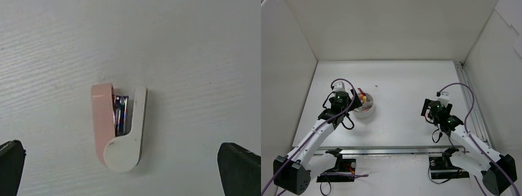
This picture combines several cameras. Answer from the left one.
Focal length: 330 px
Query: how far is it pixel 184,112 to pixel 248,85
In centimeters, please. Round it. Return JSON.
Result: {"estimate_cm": 5}
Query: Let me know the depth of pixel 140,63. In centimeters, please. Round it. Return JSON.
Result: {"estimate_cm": 26}
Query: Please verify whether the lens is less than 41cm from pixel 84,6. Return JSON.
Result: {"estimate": true}
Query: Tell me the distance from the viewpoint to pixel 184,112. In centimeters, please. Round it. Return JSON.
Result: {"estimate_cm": 26}
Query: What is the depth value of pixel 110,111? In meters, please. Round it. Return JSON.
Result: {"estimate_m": 0.24}
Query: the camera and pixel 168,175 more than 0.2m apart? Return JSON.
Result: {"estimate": true}
